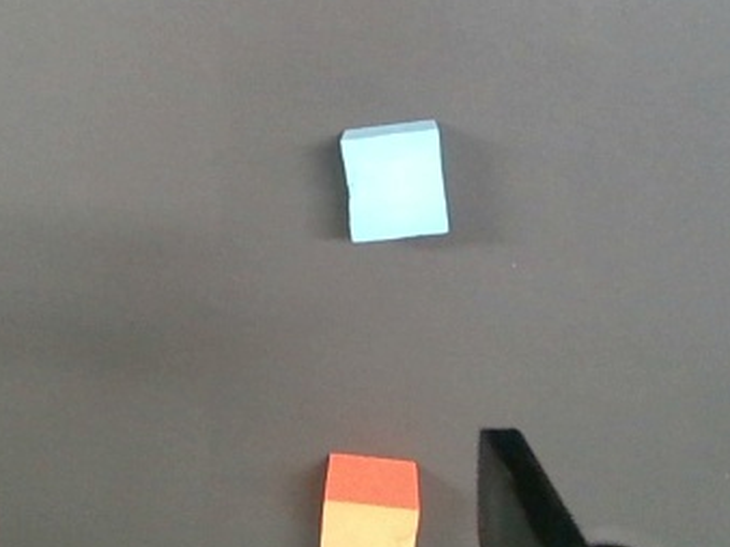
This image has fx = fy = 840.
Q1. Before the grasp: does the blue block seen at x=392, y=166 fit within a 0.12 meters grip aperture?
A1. yes

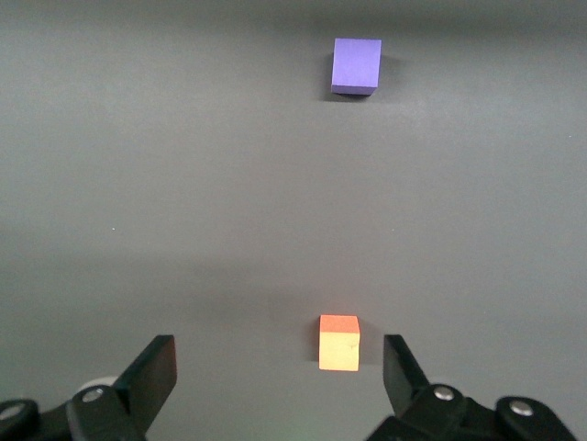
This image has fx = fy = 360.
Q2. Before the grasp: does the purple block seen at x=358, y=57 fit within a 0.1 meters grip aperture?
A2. yes

